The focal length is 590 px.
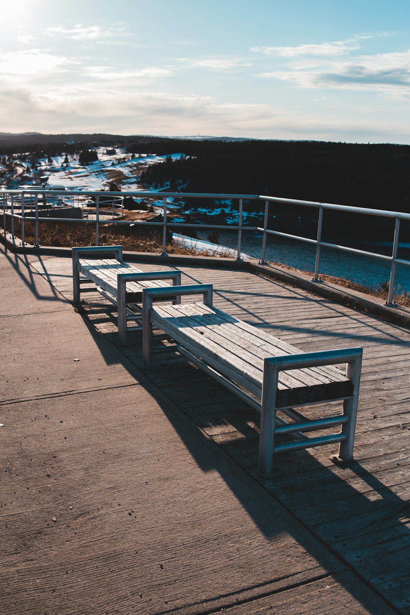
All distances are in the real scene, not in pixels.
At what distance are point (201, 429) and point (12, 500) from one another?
122cm

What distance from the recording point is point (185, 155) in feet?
212

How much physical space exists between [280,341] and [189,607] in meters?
2.04

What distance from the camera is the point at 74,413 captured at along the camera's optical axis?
3838mm

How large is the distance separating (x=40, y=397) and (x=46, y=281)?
435cm

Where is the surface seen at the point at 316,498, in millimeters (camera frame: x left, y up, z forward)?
(-546, -939, 2898)

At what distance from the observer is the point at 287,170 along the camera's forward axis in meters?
53.6

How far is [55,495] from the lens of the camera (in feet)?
9.43

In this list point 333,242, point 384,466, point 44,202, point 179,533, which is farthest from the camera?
point 333,242

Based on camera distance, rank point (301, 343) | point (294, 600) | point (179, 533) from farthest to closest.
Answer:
point (301, 343) → point (179, 533) → point (294, 600)

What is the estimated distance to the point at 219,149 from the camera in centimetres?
6925

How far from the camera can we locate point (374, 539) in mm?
2574

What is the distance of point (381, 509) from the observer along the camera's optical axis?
9.21 feet

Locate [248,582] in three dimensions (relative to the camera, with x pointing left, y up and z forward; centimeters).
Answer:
(-17, -107, 229)

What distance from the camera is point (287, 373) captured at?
3299mm

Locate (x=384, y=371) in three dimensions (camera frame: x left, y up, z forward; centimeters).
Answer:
(-145, -51, 476)

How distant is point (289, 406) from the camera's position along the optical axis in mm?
3045

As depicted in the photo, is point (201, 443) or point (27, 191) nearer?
point (201, 443)

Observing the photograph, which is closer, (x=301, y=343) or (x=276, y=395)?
(x=276, y=395)

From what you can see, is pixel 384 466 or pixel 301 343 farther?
pixel 301 343

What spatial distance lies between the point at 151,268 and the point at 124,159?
71.5 metres

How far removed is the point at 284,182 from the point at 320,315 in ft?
154

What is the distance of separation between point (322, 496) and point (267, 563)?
63 cm
